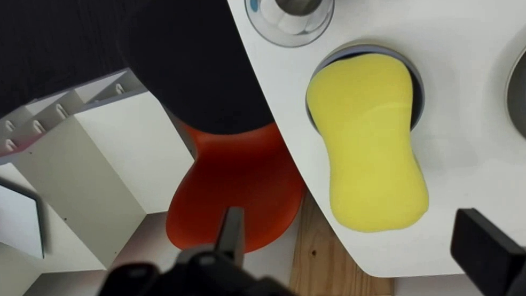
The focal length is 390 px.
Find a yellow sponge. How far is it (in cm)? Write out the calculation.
Position in the image: (359, 92)
Endpoints: (354, 57), (379, 230)
Size in pixels = sqrt((379 - 354)^2 + (230 - 57)^2) = 175 px
True size ≈ 21.7 cm
Distance from the camera = focal length * true size / size in pixels = 390 * 21.7 / 175 = 48.4 cm
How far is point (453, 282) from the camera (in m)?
0.855
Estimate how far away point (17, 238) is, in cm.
119.5
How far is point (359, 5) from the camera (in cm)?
52.2
